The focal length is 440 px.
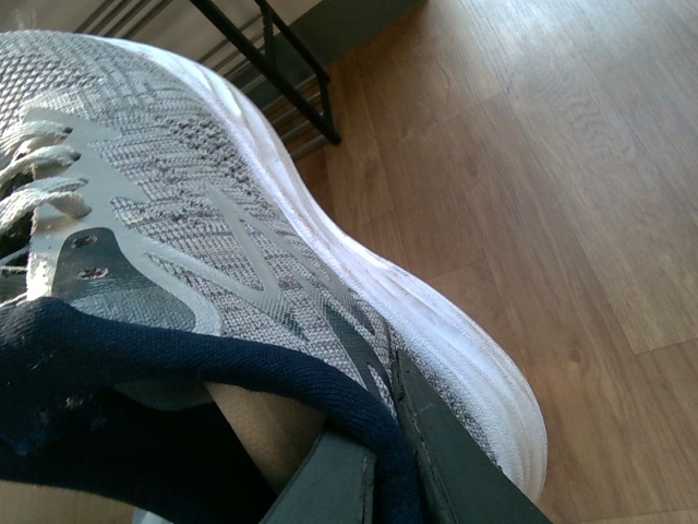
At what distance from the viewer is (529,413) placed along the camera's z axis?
0.420 feet

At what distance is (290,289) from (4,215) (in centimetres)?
6.9

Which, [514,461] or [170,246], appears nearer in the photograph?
[170,246]

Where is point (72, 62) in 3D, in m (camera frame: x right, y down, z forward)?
(-0.094, -0.070, 0.147)

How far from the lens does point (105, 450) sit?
10.1 cm

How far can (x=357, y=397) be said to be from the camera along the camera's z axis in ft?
0.228

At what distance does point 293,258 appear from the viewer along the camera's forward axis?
0.103 metres

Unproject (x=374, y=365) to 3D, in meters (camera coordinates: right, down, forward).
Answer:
(0.005, 0.019, 0.086)

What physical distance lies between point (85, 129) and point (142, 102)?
0.074 feet

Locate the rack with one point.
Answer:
(272, 55)

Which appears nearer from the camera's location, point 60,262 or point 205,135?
point 60,262

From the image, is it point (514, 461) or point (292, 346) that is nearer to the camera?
point (292, 346)

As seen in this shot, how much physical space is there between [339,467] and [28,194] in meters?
0.094

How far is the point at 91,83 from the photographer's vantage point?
0.142 meters

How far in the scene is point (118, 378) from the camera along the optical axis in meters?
0.069

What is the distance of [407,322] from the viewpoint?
123mm

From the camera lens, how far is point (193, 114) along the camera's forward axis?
148 millimetres

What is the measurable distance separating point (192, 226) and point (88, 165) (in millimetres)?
39
